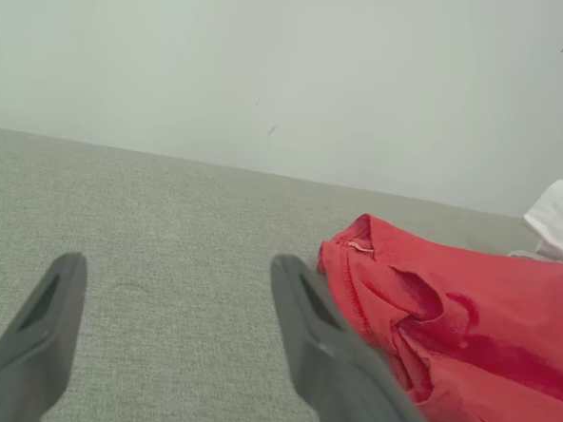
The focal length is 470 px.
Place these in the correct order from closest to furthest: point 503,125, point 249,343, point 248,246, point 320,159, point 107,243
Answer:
point 249,343 < point 107,243 < point 248,246 < point 320,159 < point 503,125

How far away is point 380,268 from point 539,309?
0.355ft

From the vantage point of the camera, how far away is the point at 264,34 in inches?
25.12

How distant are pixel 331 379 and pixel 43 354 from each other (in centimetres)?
4.9

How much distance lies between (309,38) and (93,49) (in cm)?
28.6

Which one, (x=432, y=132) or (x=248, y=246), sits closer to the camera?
(x=248, y=246)

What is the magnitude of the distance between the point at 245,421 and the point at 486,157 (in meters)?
0.732

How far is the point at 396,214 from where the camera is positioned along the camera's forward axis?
0.500m

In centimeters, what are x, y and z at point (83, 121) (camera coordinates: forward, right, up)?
(60.7, -27.1, 12.9)

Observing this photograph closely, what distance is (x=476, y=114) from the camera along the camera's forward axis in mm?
797

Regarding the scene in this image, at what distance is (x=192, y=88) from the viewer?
0.639m

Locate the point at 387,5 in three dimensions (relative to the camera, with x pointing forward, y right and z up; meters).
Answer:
(0.675, 0.132, 0.268)

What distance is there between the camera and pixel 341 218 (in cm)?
44.8

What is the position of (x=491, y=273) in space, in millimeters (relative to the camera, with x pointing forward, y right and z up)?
(354, 140, -44)

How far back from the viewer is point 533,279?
362mm

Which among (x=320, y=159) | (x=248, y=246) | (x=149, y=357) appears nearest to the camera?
(x=149, y=357)

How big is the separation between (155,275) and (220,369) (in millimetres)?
76

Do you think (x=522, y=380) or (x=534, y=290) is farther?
(x=534, y=290)

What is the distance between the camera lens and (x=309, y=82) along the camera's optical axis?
68.9 centimetres

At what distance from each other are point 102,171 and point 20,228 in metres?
0.124

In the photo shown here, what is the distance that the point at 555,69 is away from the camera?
0.802 metres

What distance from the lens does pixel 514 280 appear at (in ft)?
1.159

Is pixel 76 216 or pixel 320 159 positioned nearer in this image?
pixel 76 216
